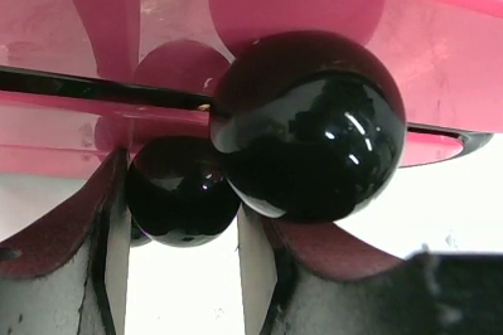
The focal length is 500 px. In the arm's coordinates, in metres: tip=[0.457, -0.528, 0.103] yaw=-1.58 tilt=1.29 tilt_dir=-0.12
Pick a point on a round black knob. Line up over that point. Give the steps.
Round black knob: at (308, 111)
Going straight down, the gripper lands at: (188, 161)
Gap right in the image ≈ -0.010 m, after correcting for the viewing angle (in raw pixels, the point is right of the landing spot)
Gap up in the image ≈ -0.014 m, after correcting for the viewing angle (in raw pixels, the point is above the landing spot)
Image right, in the arm's axes = (cos(yaw), sin(yaw)) = (cos(-1.58), sin(-1.58)) = (-0.009, -1.000)
Image up, in the arm's axes = (-sin(yaw), cos(yaw)) = (1.000, -0.009)
Move = gap right × image right + gap up × image up = -0.010 × (-0.009, -1.000) + (-0.014) × (1.000, -0.009) = (-0.014, 0.010) m
Target = tip + move = (0.457, -0.528) + (-0.014, 0.010) = (0.443, -0.518) m
Length of the move = √((-0.014)² + 0.010²) = 0.017 m
Lined up before the move (within 0.02 m)? 0.017 < 0.02, so yes
